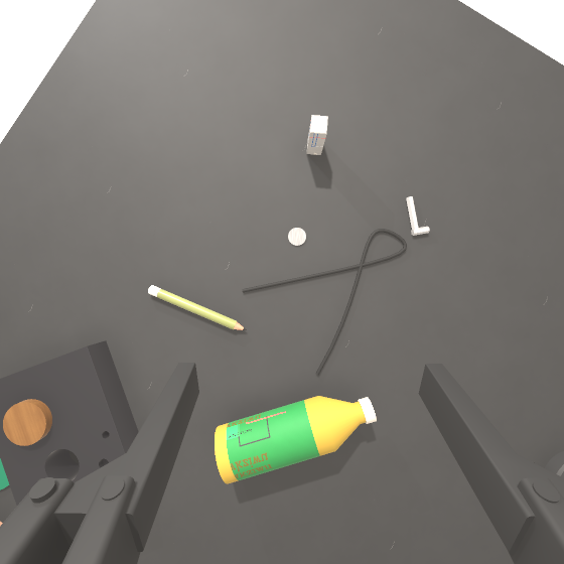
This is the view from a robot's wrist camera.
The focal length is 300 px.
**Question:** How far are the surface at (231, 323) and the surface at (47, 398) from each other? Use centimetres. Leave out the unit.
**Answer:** 24.8

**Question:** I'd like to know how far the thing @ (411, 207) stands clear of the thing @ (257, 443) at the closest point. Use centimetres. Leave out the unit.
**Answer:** 22.9

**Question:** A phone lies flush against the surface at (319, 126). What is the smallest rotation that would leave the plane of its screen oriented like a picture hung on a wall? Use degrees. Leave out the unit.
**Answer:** 90

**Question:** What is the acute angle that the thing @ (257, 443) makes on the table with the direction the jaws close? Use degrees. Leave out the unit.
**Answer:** 17

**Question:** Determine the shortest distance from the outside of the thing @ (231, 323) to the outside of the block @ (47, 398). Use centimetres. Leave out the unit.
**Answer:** 9.2

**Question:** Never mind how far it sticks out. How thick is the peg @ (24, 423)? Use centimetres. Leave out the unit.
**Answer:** 5.4

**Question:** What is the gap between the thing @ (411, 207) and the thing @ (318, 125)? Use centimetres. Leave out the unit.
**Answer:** 13.5

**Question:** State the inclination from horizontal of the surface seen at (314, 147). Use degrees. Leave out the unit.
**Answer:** 90

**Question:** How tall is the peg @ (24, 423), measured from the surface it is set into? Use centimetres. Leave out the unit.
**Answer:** 1.0

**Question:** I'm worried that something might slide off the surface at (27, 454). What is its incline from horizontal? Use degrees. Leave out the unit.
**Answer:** 0

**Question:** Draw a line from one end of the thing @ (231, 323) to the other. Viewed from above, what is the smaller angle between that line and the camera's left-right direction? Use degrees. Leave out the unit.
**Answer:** 23

